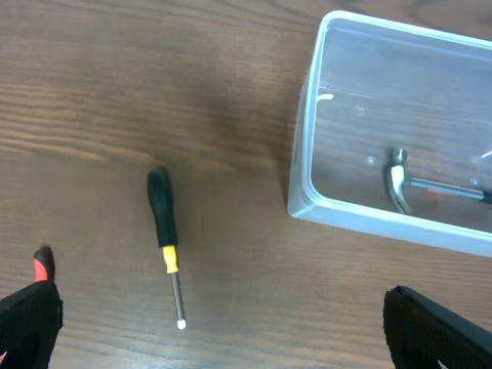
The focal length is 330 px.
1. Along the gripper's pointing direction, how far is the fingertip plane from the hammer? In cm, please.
24.6
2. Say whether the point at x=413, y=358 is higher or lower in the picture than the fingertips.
lower
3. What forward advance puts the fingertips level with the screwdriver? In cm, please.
22.1
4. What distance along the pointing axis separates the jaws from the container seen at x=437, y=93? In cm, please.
31.7
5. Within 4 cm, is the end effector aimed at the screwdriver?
no
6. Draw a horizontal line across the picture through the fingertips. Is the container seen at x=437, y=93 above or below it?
above
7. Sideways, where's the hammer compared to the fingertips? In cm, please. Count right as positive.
+18.7
